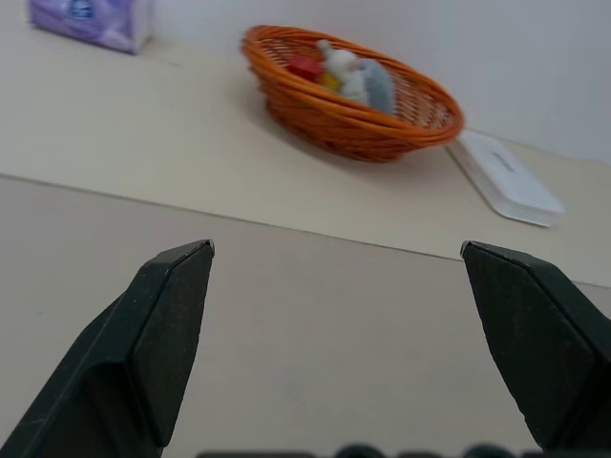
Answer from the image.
Prompt: Let me know the depth of the spot at pixel (51, 30). [mm] Just the number.
Response: 467

Prompt: How do the spot at pixel (65, 235) and the spot at pixel (142, 365) compare, which is closer to the camera?
Response: spot at pixel (142, 365)

Prompt: Report the point-to-point distance between the spot at pixel (305, 228) and the spot at pixel (404, 93). [mm] Just the number.
Response: 347

